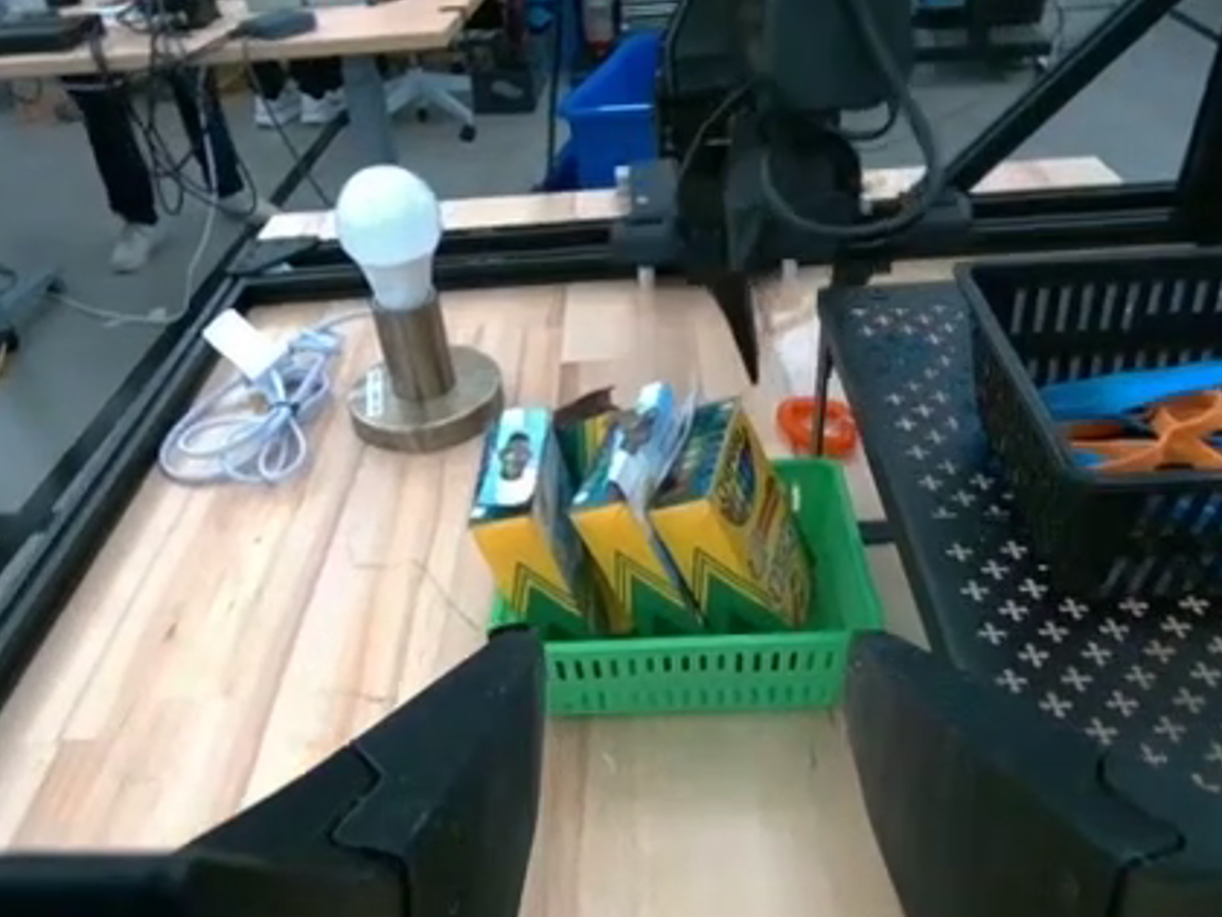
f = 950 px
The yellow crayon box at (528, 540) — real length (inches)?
about 4 in

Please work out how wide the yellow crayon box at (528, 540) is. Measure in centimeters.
about 4 cm

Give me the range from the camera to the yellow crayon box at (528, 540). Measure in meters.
about 0.36 m

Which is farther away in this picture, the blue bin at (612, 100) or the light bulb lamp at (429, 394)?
the blue bin

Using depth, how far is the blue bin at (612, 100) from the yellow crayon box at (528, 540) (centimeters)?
about 168 cm

